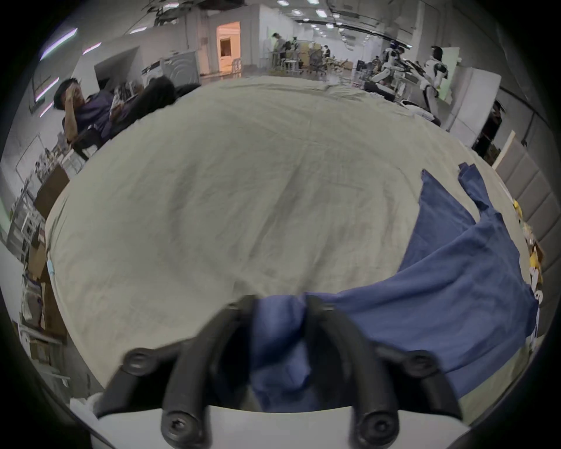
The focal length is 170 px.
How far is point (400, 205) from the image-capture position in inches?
6.44

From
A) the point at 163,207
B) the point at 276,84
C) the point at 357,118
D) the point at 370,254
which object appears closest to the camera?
the point at 370,254

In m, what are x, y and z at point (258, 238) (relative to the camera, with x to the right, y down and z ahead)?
(-0.019, 0.011, 0.138)

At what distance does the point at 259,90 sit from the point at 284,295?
603 mm

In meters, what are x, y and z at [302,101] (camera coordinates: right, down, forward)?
(0.057, -0.326, 0.359)

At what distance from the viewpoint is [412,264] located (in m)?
0.123

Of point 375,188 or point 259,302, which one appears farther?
point 375,188

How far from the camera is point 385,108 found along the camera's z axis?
1.426ft

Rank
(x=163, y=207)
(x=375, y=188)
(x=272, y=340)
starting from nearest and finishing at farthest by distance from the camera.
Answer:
1. (x=272, y=340)
2. (x=163, y=207)
3. (x=375, y=188)

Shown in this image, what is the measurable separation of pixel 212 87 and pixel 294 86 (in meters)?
0.387

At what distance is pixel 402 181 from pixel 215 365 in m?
0.268

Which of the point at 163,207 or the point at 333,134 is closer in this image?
the point at 163,207

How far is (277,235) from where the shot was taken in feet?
0.457

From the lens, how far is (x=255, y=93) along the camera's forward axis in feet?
1.345

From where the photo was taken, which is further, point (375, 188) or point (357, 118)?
point (357, 118)

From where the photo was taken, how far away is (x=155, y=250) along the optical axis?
0.416 feet

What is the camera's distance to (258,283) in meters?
0.117

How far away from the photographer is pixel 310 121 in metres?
0.275

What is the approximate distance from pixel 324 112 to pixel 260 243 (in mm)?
342

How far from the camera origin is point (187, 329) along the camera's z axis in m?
0.094

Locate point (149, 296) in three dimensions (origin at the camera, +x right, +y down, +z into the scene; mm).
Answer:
(-111, 60, 103)

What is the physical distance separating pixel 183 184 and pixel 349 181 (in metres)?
0.197

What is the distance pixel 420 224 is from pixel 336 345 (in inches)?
6.80
